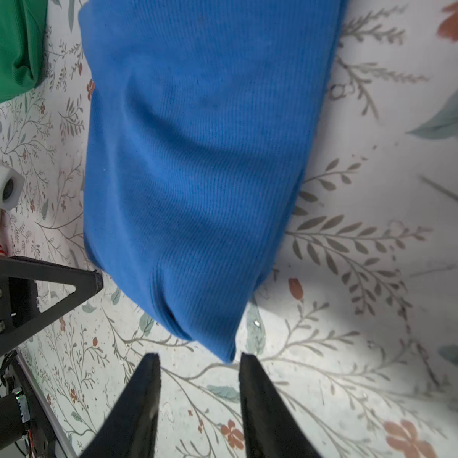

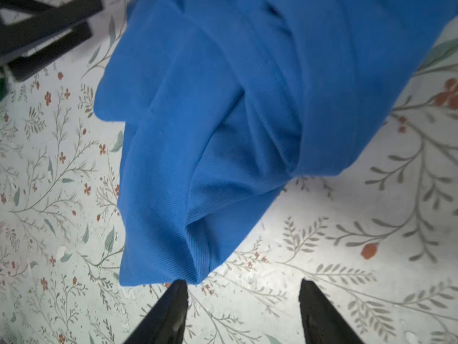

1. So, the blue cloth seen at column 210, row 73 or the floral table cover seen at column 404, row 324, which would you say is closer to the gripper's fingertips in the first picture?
floral table cover
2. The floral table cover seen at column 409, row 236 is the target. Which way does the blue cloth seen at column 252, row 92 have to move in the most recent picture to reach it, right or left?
right
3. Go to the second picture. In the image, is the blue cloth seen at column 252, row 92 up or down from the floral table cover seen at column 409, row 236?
up
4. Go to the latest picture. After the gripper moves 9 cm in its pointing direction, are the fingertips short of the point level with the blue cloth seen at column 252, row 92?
No
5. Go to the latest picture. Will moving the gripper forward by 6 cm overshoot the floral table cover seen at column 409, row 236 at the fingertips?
Yes
